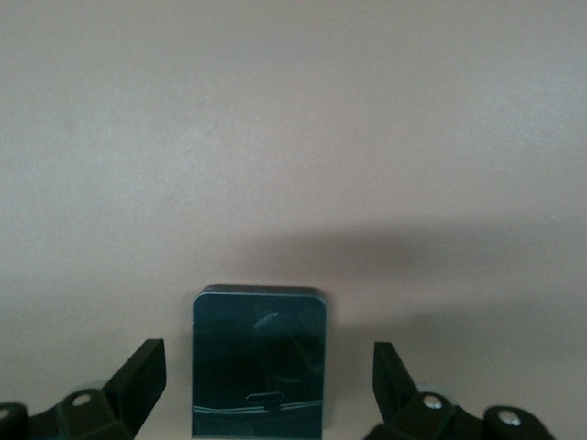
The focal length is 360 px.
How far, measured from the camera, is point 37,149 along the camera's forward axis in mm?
199

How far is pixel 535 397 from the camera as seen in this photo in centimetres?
20.9

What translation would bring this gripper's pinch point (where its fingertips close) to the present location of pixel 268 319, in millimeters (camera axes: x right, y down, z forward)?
(-4, -7, 27)

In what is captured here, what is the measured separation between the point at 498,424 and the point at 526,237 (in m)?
0.143

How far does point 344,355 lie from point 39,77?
23.5 centimetres

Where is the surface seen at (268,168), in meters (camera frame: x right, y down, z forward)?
(-0.016, -0.030, 0.201)

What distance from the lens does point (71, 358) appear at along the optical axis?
20.5 cm

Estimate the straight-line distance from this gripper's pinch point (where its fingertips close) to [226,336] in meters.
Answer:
0.038

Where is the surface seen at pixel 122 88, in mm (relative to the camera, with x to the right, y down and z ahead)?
(-98, -75, 198)

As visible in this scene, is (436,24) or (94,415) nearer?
(94,415)

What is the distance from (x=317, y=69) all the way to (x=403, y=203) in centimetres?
9.0

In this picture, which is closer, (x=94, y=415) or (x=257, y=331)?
(x=94, y=415)

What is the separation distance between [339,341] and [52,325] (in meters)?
0.167

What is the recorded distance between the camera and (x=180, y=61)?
0.198 m

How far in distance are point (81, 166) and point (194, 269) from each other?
8.7 cm

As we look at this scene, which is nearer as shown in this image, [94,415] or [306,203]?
[94,415]

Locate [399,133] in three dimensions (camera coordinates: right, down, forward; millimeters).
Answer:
(59, -50, 200)

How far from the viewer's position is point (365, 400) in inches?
8.22

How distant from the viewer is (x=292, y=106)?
199 mm

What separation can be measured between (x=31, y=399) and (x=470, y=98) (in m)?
0.307

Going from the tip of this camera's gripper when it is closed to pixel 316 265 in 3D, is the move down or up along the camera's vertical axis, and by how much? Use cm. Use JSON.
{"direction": "up", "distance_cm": 3.4}

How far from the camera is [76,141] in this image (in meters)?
0.199

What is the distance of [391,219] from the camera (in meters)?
0.203

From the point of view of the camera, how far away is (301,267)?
0.204 m

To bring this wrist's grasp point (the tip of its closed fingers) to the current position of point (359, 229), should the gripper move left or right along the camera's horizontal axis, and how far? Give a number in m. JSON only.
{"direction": "right", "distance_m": 0.047}
